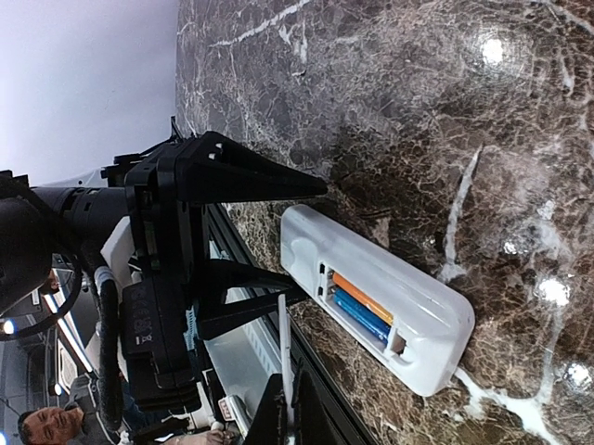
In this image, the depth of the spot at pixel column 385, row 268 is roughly 5.0in.
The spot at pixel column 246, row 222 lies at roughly 12.2in from the camera.
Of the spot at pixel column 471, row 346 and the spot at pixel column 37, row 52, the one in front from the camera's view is the spot at pixel column 471, row 346.
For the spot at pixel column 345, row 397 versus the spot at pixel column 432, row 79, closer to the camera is the spot at pixel column 432, row 79.
